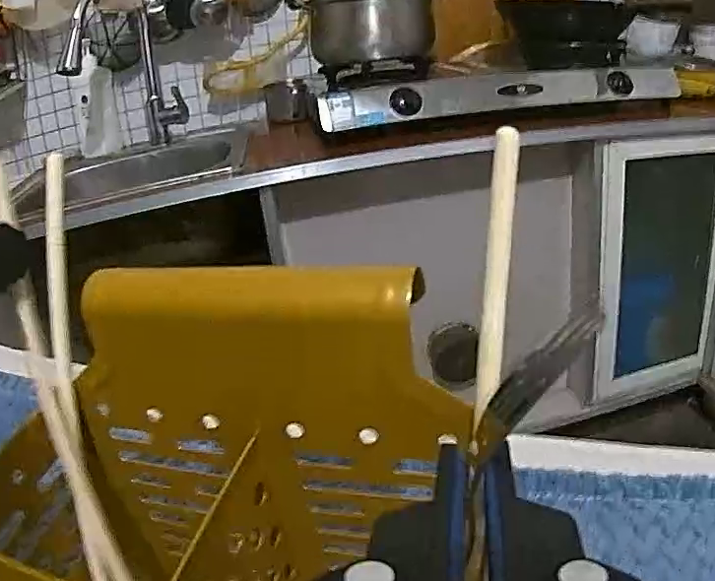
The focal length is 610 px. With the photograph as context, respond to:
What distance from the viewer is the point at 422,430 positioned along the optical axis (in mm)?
159

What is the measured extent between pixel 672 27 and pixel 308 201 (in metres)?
1.086

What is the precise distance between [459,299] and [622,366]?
0.418 meters

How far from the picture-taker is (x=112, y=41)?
1.263m

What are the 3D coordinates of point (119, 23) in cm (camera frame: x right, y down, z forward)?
(-57.7, -61.2, 124.5)

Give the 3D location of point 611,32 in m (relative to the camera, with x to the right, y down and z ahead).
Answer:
(0.501, -0.539, 1.087)

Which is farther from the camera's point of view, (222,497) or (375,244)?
(375,244)

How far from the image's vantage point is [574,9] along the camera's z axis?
1064 mm

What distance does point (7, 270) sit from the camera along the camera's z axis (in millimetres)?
162

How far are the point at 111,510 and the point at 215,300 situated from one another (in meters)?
0.104

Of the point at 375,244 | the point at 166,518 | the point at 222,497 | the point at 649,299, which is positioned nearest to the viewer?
the point at 222,497

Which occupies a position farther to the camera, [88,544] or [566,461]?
[566,461]

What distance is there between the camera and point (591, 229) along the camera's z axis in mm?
1089

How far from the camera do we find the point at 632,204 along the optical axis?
1.056 m

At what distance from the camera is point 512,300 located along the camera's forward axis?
1180 mm

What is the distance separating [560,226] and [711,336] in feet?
1.548

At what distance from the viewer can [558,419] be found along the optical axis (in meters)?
1.282

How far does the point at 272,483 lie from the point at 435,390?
0.218 ft

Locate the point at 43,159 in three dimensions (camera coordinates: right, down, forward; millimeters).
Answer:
(-815, -330, 1383)

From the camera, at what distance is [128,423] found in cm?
19.2

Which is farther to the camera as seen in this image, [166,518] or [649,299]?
[649,299]

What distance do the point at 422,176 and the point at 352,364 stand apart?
903 millimetres

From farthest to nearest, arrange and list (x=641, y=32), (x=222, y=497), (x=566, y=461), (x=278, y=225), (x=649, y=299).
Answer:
(x=641, y=32)
(x=649, y=299)
(x=278, y=225)
(x=566, y=461)
(x=222, y=497)
